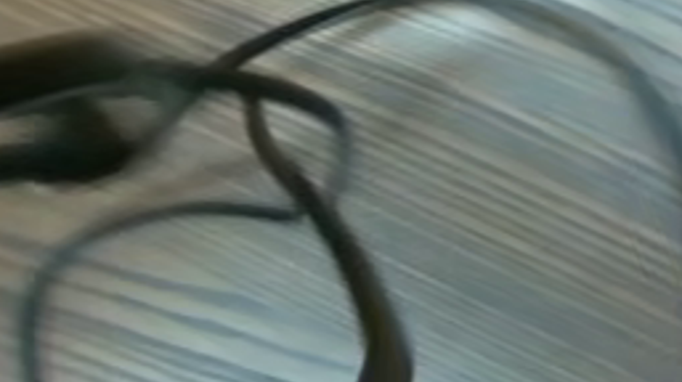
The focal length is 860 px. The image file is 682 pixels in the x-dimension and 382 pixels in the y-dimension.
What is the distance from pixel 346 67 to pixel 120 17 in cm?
8.4

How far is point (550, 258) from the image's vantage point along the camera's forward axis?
0.276m

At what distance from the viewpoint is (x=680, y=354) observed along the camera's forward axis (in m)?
0.272

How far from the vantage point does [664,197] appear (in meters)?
0.266

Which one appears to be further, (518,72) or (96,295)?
(96,295)

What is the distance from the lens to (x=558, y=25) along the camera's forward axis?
26.4cm

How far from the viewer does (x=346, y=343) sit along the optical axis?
0.973 ft

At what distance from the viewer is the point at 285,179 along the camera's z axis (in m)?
0.292

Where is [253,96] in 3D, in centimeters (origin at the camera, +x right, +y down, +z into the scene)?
(-3.0, -3.2, 29.0)

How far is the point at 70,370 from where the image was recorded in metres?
0.324

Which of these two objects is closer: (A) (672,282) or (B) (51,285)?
(A) (672,282)

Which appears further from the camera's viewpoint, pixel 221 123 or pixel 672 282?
pixel 221 123

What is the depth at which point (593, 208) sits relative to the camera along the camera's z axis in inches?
10.66

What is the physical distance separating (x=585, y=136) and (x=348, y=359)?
4.18 inches

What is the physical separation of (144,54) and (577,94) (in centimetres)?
14.5

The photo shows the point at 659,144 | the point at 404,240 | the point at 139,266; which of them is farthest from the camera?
the point at 139,266

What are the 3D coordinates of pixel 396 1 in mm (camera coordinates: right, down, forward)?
(18, -61, 274)

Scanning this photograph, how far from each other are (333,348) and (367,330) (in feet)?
0.046

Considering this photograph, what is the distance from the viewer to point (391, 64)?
0.278 metres

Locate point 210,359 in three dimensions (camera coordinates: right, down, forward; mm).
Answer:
(-46, 58, 310)

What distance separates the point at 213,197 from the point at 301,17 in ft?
0.228

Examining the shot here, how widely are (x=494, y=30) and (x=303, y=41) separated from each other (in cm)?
6.2

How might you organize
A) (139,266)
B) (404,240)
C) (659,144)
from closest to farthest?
(659,144), (404,240), (139,266)
